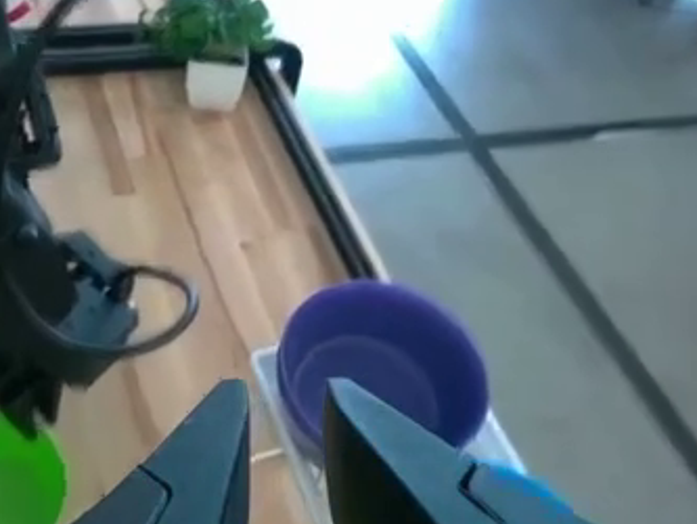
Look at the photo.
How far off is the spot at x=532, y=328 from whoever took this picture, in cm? ~188.3 centimetres
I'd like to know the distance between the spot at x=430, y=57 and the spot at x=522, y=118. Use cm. ~40.8 centimetres
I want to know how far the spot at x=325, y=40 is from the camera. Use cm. ~253.5 centimetres
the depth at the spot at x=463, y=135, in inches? ~92.7 inches
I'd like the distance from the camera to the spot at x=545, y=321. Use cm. ~191.2 centimetres
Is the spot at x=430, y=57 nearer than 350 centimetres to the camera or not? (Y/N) Y
